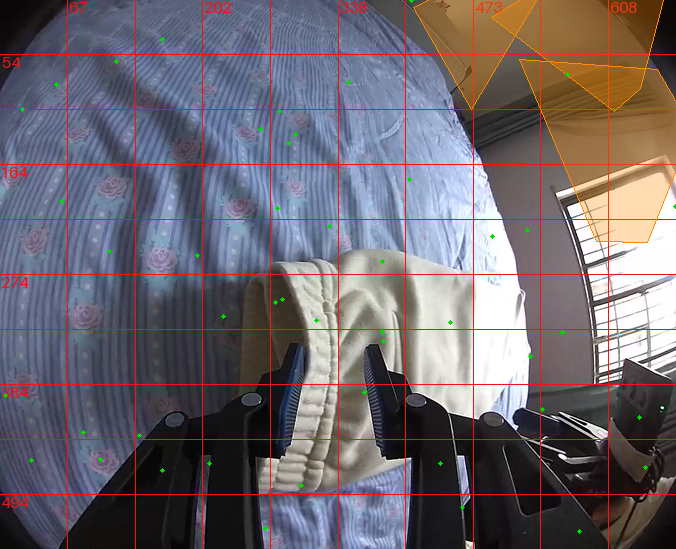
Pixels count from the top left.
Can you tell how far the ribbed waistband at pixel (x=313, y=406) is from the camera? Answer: Close to 13.3 centimeters.
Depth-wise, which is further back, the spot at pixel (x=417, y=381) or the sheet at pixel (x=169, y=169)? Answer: The spot at pixel (x=417, y=381), I'd say.
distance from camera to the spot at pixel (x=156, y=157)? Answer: I'd say 13.7 centimeters.
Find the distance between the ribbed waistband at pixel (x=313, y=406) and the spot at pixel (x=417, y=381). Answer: About 11.9 centimeters apart.
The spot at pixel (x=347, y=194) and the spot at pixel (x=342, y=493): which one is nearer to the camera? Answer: The spot at pixel (x=342, y=493) is closer to the camera.
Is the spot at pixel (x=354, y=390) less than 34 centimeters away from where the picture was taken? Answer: yes
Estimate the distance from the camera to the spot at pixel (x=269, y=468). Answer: 11.6 centimeters.
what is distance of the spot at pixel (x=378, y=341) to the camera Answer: Around 18.2 centimeters.
